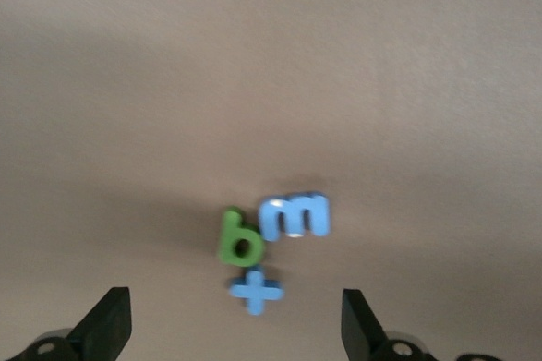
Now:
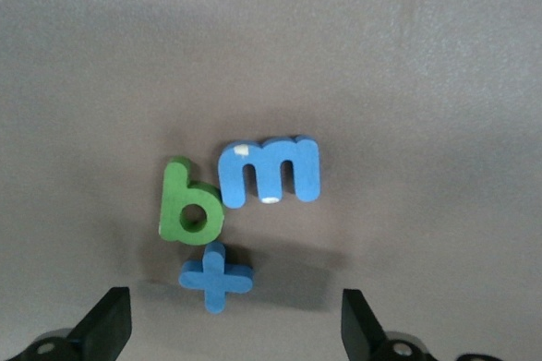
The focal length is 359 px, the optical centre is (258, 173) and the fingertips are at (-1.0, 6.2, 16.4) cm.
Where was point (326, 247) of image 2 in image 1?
[335, 267]
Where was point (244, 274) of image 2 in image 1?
[277, 287]
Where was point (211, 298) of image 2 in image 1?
[252, 304]
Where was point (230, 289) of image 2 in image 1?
[267, 297]
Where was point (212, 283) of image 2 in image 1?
[254, 293]
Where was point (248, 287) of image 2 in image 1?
[280, 296]
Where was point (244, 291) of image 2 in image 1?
[276, 298]
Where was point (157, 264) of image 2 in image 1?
[216, 280]
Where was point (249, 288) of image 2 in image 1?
[281, 297]
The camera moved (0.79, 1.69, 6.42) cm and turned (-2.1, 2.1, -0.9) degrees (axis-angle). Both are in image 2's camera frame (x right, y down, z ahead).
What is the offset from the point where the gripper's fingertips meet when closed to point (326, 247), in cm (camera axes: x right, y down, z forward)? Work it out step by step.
In image 1: (335, 267)
Lens distortion: small
Corrected for the turn = (335, 267) rotated by (2.1, -2.1, 0.9) degrees = (319, 254)
Disparity in x = 319 − 326 = -7 px, too small to triangulate
Depth by eye ≈ 14.8 cm
Right of the camera = (x − centre x) × depth ÷ focal length = (326 − 258) × 14.8 ÷ 359 = 2.8 cm
Down from the camera = (y − centre y) × depth ÷ focal length = (247 − 173) × 14.8 ÷ 359 = 3.1 cm
From the fingertips = (right, down, depth) − fingertips = (2.8, 3.1, 14.8) − (-1.0, 6.2, 16.4) = (3.8, -3.1, -1.6) cm
Between the fingers? no
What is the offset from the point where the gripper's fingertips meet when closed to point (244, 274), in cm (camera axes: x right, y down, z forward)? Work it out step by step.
In image 1: (277, 287)
Lens distortion: small
Corrected for the turn = (277, 287) rotated by (2.1, -2.1, 0.9) degrees = (262, 273)
Disparity in x = 262 − 244 = 18 px
Pixels from centre = 262 − 258 = 4 px
Depth = (focal length × move right − pixels from centre × move ahead) ÷ disparity = (359 × 0.79 − 4 × 6.42) ÷ 18 = (283.61 − 25.68) ÷ 18 = 257.93 ÷ 18 = 14.3 cm
Right of the camera = (x − centre x) × depth ÷ focal length = (244 − 258) × 14.3 ÷ 359 = -0.6 cm
Down from the camera = (y − centre y) × depth ÷ focal length = (274 − 173) × 14.3 ÷ 359 = 4.0 cm
From the fingertips = (right, down, depth) − fingertips = (-0.6, 4.0, 14.3) − (-1.0, 6.2, 16.4) = (0.4, -2.2, -2.1) cm
Between the fingers? no
